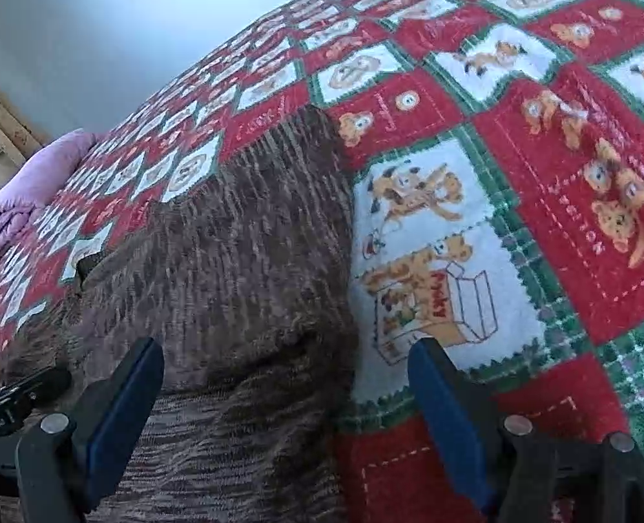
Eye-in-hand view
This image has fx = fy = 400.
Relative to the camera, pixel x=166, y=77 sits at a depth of 71.8 in.
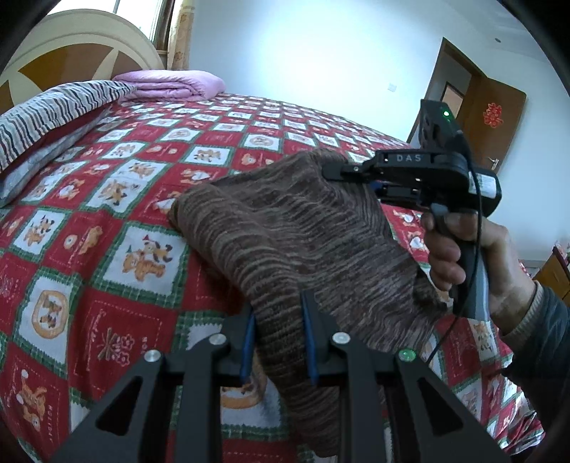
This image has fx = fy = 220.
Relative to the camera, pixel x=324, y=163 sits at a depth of 9.0 in.
